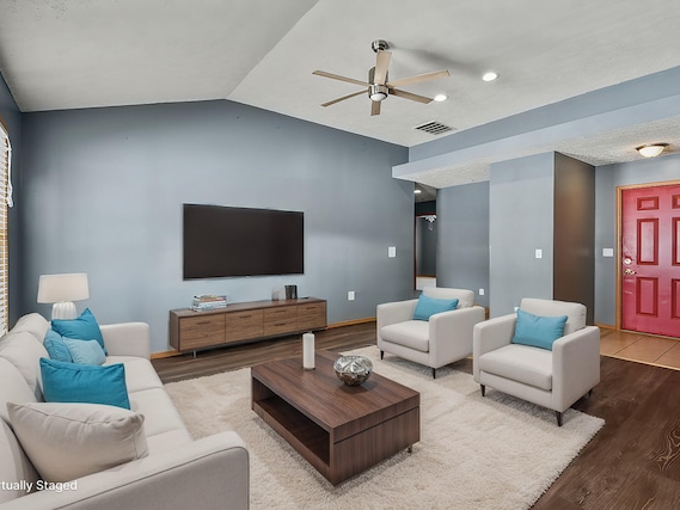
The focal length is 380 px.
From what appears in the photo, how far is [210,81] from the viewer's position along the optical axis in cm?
382

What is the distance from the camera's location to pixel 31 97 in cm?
317

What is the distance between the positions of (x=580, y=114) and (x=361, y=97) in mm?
2405

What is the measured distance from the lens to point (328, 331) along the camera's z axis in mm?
5413

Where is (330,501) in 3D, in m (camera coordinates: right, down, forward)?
(-0.05, 1.20, 1.83)

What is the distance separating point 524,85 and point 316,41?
87.6 inches

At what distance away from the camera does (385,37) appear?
3042 millimetres

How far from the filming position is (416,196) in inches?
399

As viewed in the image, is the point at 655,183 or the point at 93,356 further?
the point at 655,183

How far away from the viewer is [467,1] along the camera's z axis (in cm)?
257

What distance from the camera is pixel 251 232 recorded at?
492cm

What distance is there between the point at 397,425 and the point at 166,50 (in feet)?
9.98

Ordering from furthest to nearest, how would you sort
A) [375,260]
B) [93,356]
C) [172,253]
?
1. [375,260]
2. [172,253]
3. [93,356]

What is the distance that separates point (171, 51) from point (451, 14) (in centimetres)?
210

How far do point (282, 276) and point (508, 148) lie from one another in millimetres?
3338

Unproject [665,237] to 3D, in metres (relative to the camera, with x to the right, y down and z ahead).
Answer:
(4.15, -0.23, 4.68)

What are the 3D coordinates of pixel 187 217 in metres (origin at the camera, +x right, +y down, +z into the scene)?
(-1.78, -0.43, 4.43)

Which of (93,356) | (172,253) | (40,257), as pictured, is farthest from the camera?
(172,253)

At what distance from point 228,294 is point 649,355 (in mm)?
4907

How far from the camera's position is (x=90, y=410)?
4.00 feet

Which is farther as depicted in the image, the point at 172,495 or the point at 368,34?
the point at 368,34

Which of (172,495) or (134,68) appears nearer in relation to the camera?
(172,495)

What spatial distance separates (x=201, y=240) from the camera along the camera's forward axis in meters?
4.53
